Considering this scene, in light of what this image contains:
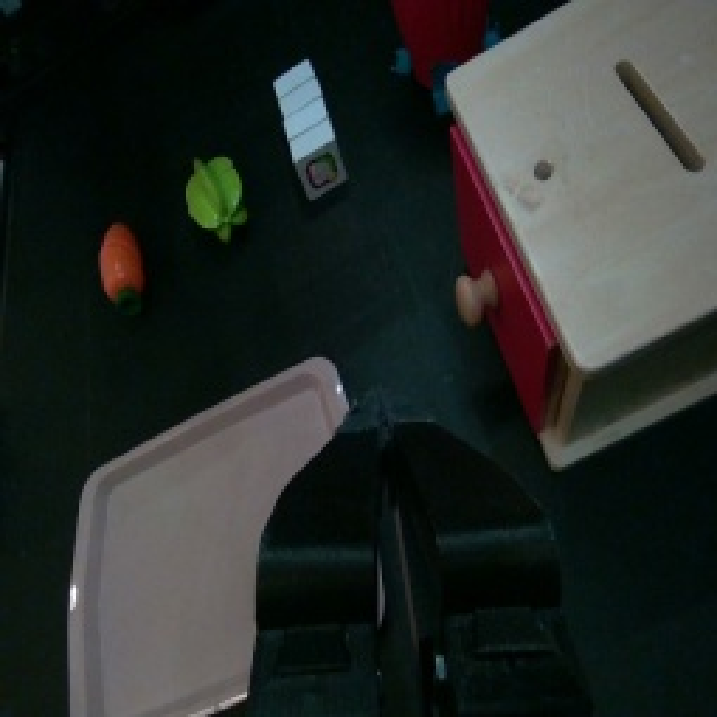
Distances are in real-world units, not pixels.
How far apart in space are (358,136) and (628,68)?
0.829 ft

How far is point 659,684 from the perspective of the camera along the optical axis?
218 mm

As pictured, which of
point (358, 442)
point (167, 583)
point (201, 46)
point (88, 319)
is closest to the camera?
point (358, 442)

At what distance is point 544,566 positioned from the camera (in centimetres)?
7.2

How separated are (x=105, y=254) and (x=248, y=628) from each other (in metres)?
0.293

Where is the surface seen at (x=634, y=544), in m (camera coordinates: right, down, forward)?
(0.154, 0.078, 0.243)

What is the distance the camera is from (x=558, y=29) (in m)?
0.239

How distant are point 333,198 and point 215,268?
122 mm

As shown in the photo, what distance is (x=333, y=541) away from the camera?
0.076 meters

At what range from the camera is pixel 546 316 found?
0.195 m

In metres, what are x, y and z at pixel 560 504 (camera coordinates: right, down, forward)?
(0.121, 0.065, 0.261)

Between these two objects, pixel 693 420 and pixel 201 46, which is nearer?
pixel 693 420

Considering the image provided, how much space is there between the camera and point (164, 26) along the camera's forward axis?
2.061ft

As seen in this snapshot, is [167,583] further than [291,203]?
No

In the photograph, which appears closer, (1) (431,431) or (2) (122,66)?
(1) (431,431)

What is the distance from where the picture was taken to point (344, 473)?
0.310 ft

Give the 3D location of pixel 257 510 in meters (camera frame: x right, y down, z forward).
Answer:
(-0.072, 0.081, 0.314)

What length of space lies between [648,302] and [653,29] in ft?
0.394

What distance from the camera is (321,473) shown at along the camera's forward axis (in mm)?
94

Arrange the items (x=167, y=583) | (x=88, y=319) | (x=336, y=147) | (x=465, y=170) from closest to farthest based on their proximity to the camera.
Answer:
1. (x=465, y=170)
2. (x=167, y=583)
3. (x=336, y=147)
4. (x=88, y=319)

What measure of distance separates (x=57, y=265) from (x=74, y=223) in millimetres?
46

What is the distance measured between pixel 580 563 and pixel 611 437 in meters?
0.059

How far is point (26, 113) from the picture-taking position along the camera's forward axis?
0.659m
